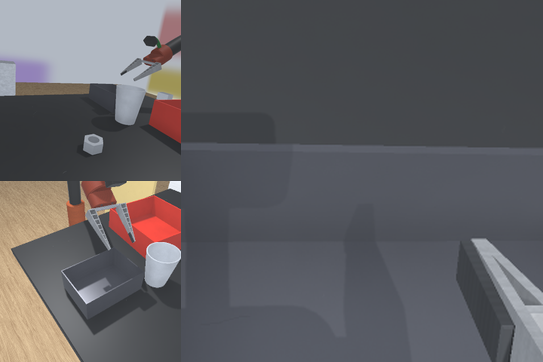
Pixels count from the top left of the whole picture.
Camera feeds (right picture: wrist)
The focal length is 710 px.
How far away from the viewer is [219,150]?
222mm

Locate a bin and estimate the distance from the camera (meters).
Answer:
(376, 309), 0.278 meters

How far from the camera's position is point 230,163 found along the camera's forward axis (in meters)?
0.230

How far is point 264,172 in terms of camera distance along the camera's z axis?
0.778 ft

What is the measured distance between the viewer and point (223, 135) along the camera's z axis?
1.012 feet

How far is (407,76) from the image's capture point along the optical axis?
347mm

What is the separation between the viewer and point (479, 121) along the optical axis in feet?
1.118

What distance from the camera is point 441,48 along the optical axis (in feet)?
1.184

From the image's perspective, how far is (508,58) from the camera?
0.366m
